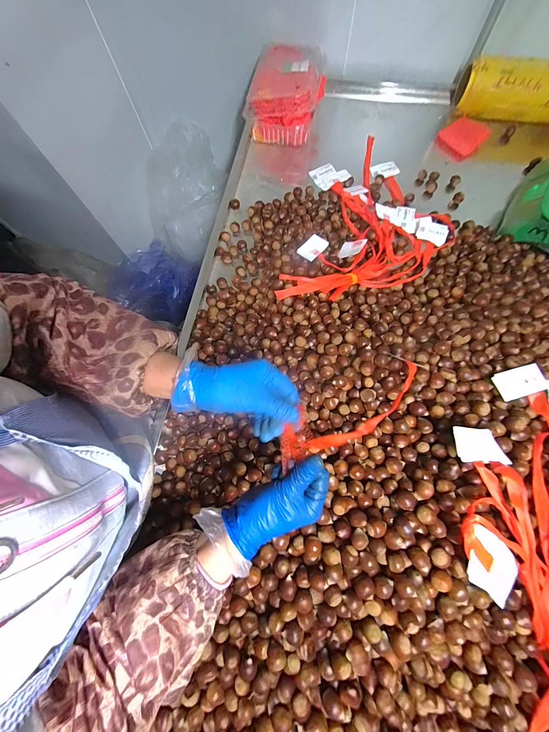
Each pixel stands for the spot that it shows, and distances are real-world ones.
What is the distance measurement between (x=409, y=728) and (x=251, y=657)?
8.85 inches

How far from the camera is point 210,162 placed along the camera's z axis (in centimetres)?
105.5

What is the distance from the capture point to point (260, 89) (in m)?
0.67

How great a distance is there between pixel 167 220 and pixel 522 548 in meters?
1.26

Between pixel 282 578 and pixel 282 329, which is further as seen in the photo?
pixel 282 329

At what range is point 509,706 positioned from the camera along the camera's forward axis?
1.127 feet

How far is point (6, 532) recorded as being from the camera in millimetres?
150

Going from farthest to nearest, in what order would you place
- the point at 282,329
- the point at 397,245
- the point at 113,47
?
the point at 113,47
the point at 397,245
the point at 282,329

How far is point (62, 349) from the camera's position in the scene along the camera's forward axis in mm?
267

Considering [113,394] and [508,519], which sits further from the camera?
[508,519]

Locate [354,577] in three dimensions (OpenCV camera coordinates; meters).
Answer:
(0.099, 0.260, 0.344)

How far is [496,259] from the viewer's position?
0.55 metres

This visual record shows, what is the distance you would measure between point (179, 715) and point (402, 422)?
49.0cm

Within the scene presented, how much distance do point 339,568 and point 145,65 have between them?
119.3 cm

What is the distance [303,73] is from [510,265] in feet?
2.04

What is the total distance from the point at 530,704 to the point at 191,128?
1.46m

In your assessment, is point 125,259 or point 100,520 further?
point 125,259

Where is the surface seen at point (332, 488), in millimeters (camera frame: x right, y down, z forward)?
(82, 173, 395)

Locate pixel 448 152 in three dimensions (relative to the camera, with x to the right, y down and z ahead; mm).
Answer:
(439, -538, 704)

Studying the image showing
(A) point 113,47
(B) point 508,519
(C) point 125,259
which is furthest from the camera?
(C) point 125,259

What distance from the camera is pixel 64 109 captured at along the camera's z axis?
82.7 cm

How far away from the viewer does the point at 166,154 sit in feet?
3.31

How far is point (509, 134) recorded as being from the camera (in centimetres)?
69.5
